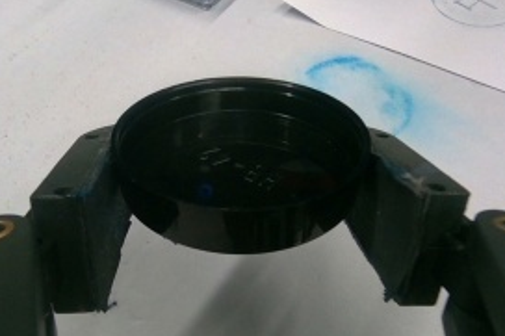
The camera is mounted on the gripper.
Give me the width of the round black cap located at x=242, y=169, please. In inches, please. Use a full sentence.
Side to side, the width of the round black cap located at x=242, y=169 is about 1.9 in.
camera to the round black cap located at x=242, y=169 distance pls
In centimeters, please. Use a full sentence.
The estimated depth of the round black cap located at x=242, y=169 from the camera is 9.2 cm.
